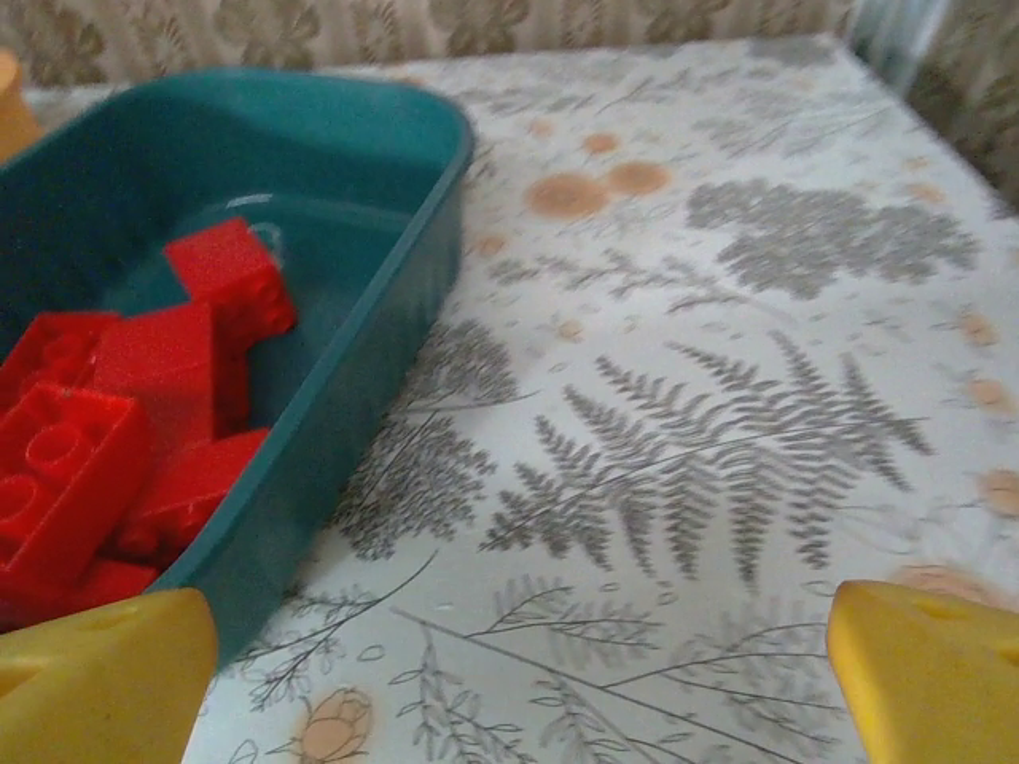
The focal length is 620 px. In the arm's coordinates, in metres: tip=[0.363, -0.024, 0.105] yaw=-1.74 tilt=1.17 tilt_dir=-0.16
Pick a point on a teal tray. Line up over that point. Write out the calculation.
Teal tray: at (344, 167)
Spot straight below the gripper: (531, 750)
Offset right in the picture ≈ -0.078 m
Offset up in the picture ≈ 0.230 m
Picture right, in the arm's axes = (cos(yaw), sin(yaw)) = (cos(-1.74), sin(-1.74)) = (-0.168, -0.986)
Picture up, in the arm's axes = (-sin(yaw), cos(yaw)) = (0.986, -0.168)
Move = offset right × picture right + offset up × picture up = -0.078 × (-0.168, -0.986) + 0.230 × (0.986, -0.168) = (0.240, 0.038) m
Goal = tip + move = (0.363, -0.024) + (0.240, 0.038) = (0.603, 0.014) m
Distance to move = √(0.240² + 0.038²) = 0.243 m
Already lined up (within 0.02 m)? 0.243 ≥ 0.02, so no
